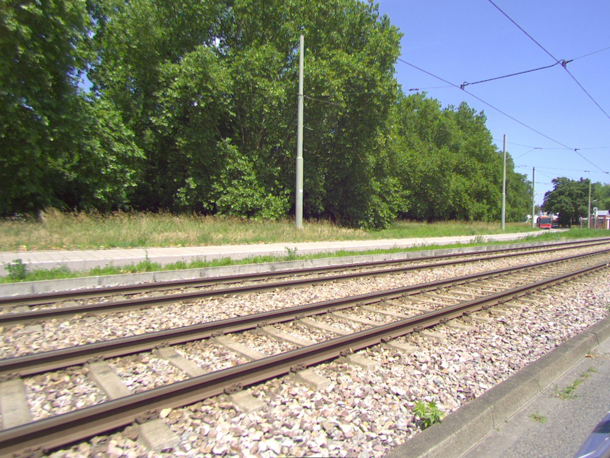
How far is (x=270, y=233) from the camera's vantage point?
1684 cm

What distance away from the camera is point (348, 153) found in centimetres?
2464

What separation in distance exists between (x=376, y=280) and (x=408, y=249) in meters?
6.34

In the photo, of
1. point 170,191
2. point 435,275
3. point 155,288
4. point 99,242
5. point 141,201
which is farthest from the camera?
point 141,201

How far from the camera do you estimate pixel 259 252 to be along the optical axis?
12.0 m

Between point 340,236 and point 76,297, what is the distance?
45.3 ft

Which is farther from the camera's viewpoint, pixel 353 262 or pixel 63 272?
pixel 353 262

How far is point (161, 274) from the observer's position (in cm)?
801

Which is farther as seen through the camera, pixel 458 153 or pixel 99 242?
pixel 458 153

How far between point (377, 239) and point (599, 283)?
38.8ft

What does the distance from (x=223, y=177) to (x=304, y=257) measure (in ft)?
49.7

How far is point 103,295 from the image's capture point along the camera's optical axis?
657cm

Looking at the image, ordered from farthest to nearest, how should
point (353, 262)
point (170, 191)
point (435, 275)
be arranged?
point (170, 191), point (353, 262), point (435, 275)

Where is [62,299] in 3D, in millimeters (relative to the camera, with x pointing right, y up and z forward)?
(-3890, -1093, 6230)

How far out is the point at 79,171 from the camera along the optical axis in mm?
18378

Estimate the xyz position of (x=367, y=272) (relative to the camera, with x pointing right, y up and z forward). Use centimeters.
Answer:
(144, -98, 872)

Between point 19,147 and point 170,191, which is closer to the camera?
point 19,147

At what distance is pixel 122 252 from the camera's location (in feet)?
36.1

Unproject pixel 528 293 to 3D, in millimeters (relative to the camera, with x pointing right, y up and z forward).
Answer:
(4264, -1174, 7081)

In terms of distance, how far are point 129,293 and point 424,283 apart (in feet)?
18.2

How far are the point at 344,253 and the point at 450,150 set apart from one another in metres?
55.4

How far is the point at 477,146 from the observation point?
58.8 meters

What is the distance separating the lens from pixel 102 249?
1155 cm
